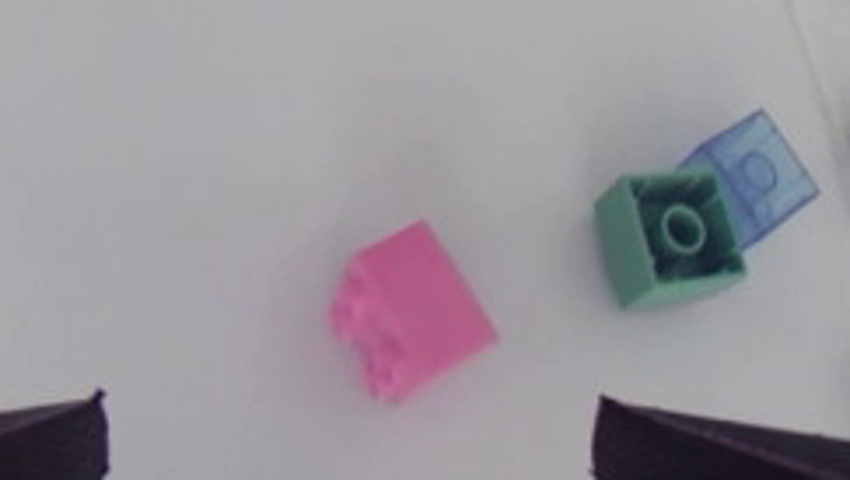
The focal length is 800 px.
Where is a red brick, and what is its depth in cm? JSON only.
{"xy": [418, 310], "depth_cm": 16.5}
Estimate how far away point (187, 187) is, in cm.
20.0
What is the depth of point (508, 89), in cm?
22.9
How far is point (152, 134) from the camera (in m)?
0.205
